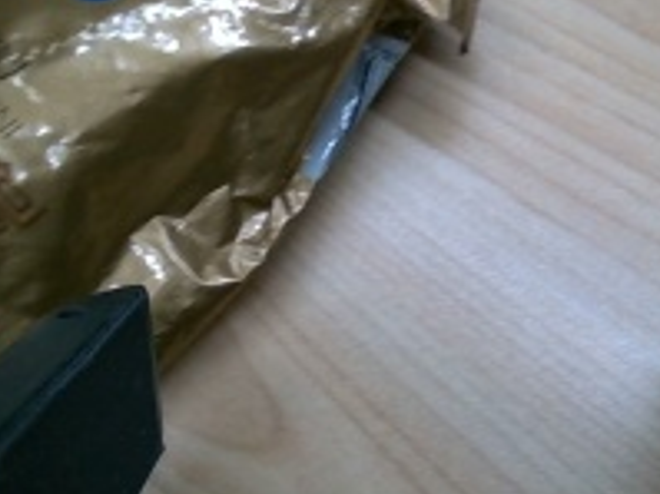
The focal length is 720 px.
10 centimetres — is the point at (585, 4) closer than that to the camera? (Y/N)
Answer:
N
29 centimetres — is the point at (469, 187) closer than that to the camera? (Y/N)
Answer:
Y
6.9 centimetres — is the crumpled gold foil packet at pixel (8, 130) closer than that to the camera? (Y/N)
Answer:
N
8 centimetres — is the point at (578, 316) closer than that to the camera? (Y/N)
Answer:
N
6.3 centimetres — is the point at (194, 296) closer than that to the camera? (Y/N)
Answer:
N
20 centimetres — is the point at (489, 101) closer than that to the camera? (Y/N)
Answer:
Y
